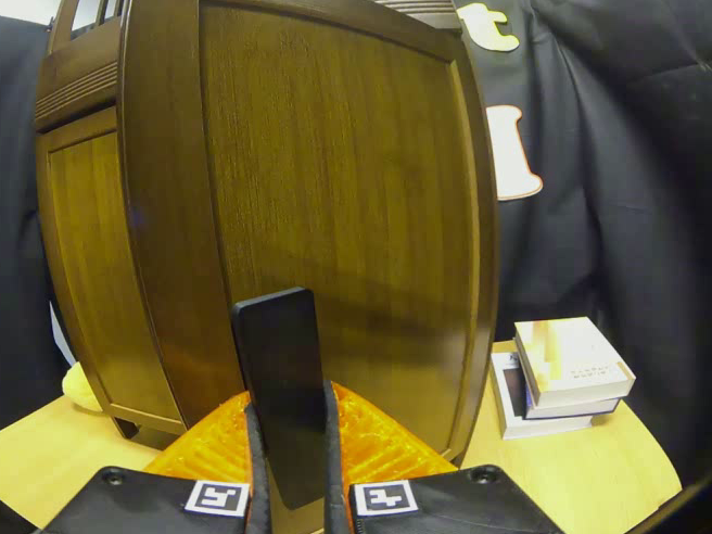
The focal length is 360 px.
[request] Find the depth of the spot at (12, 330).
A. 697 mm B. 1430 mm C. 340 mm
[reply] A. 697 mm
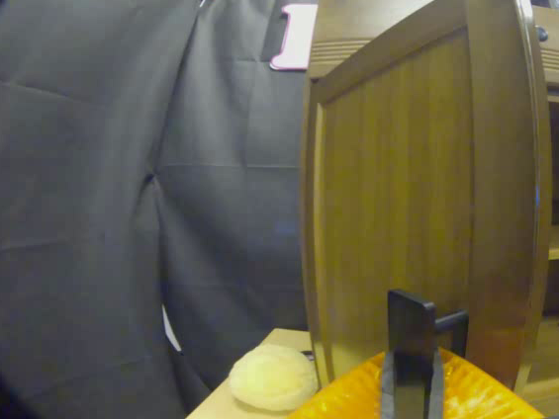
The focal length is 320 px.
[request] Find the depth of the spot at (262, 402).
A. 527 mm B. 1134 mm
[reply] A. 527 mm
